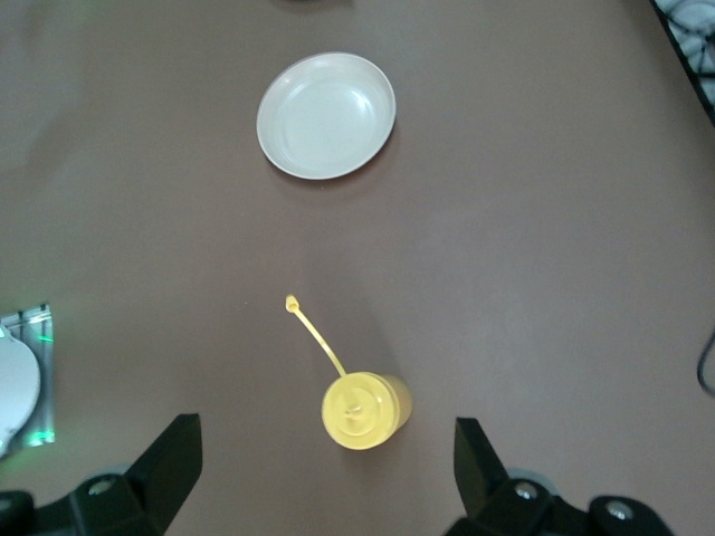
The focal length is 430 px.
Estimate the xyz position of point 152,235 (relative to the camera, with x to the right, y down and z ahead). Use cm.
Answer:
(-30.7, -5.1, 63.5)

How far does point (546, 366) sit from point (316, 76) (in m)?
0.504

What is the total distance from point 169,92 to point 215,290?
35.3 centimetres

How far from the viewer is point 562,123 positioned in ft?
1.817

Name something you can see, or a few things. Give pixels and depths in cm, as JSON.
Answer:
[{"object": "mustard bottle", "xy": [363, 409], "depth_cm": 35.0}]

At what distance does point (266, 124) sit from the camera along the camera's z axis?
2.055 feet

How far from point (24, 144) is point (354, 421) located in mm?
764

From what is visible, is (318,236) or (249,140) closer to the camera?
(318,236)

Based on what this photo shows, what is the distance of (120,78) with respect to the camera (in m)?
0.725

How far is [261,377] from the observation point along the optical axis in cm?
54.9

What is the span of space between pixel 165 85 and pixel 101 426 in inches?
20.82

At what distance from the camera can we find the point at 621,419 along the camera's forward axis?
45.9 centimetres

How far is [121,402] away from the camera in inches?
22.83

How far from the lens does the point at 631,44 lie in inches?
22.14

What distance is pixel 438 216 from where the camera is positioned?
0.555 metres

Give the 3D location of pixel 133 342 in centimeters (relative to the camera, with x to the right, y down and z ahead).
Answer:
(-31.6, 10.1, 59.9)

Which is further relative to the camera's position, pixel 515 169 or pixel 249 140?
pixel 249 140

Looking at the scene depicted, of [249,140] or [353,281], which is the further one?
[249,140]
